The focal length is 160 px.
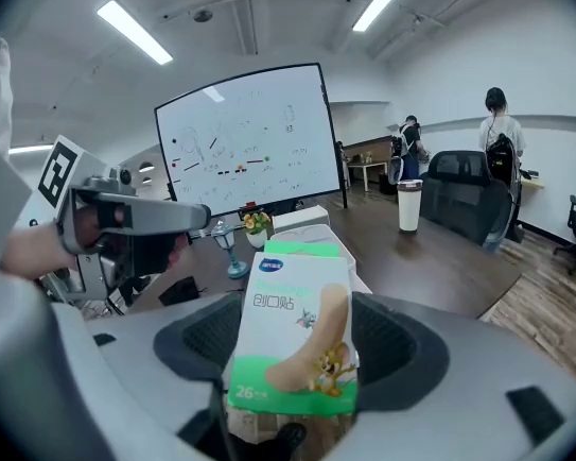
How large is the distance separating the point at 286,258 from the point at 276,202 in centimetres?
98.4

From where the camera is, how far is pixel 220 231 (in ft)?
1.493

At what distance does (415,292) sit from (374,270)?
0.123 m

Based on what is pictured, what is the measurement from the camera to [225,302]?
8.2cm

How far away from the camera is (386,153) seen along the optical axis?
3.354 m

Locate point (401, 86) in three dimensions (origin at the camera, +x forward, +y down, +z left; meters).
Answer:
(2.001, -2.817, -2.241)

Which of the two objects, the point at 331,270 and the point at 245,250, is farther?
the point at 245,250

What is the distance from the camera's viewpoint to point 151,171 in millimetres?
3201

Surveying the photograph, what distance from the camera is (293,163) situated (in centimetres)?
96.6

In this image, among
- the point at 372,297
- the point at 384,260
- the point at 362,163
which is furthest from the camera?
the point at 362,163

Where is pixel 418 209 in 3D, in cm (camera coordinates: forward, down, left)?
(45.8, -6.5, -45.5)

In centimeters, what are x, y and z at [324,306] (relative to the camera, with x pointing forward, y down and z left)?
(9.8, 5.0, -2.3)

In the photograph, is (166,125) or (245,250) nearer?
(245,250)

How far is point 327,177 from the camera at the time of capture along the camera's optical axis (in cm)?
100.3

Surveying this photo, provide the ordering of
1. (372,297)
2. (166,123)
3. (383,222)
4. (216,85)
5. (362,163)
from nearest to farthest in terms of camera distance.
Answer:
(372,297) → (383,222) → (216,85) → (166,123) → (362,163)

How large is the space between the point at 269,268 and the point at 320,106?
42.92 inches

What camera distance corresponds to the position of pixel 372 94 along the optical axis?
2319mm

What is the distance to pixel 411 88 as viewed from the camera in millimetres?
1843

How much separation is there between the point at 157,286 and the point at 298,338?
0.717 m

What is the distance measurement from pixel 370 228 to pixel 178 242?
0.646 meters

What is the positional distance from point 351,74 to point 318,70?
8.757 ft

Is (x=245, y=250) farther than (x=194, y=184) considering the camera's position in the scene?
No

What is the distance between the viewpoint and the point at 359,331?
0.080m
